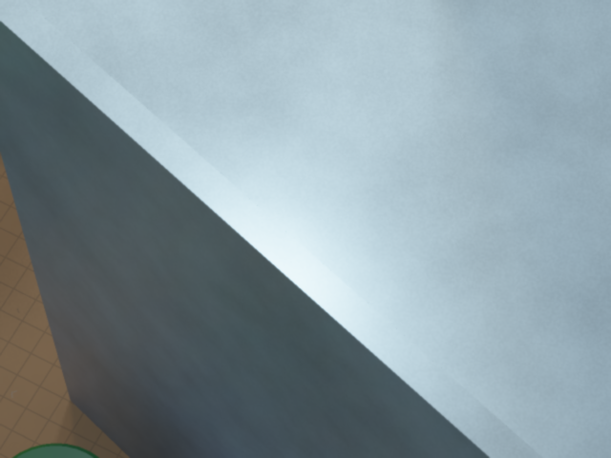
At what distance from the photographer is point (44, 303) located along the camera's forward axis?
87.8 cm

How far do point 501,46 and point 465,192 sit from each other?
0.178 ft

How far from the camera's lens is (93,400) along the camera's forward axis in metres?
0.94

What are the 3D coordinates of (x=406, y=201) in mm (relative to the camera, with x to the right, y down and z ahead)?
(31, -8, 616)

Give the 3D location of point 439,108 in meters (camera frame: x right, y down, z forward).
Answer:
(0.042, -0.038, 0.631)

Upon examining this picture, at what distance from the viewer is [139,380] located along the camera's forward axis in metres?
0.84

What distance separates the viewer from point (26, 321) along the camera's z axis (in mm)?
999

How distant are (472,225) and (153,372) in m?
0.24

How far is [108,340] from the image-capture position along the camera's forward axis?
32.85 inches

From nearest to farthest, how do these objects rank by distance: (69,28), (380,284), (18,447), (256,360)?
(380,284) < (69,28) < (256,360) < (18,447)

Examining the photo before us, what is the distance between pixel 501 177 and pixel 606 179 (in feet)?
0.11

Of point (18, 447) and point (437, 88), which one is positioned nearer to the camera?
point (437, 88)

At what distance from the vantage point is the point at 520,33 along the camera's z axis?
643 mm

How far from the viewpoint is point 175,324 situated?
73.8 cm

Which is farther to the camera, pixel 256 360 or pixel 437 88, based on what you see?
pixel 256 360

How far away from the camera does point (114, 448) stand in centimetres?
96.9

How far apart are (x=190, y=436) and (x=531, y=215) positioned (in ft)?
0.89

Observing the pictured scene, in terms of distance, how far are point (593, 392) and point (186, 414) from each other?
0.27 m

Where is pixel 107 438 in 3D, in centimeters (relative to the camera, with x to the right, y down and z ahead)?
(-9.5, 10.1, 97.1)

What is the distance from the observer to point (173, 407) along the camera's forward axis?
32.66 inches

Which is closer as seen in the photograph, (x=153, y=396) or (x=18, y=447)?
(x=153, y=396)

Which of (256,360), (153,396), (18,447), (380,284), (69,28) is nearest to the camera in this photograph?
(380,284)

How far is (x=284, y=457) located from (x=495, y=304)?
0.571 ft
